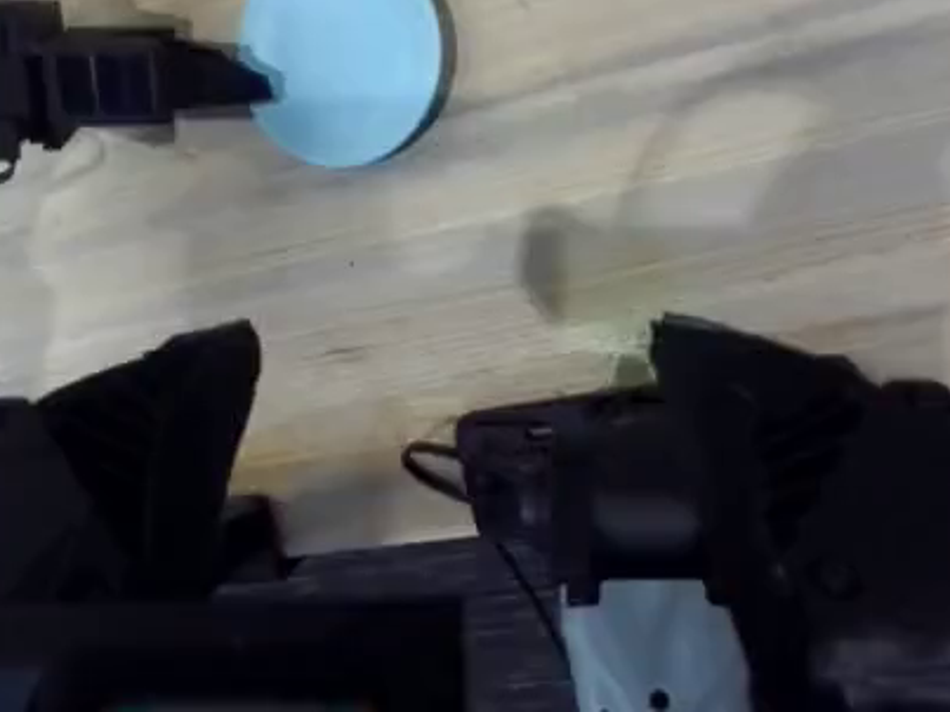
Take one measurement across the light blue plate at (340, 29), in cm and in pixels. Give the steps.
True size ≈ 10.8 cm
Opposite edges: (241, 50), (444, 50)
Size in pixels = 444 − 241 = 203 px
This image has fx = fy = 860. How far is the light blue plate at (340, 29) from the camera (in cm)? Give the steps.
Depth = focal length × true size / size in pixels = 860 × 10.8 / 203 = 45.8 cm
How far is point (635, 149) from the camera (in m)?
0.418
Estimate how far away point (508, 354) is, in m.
0.449
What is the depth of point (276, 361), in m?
0.481
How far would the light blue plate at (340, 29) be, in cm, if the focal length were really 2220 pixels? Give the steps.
Depth = focal length × true size / size in pixels = 2220 × 10.8 / 203 = 118.1 cm
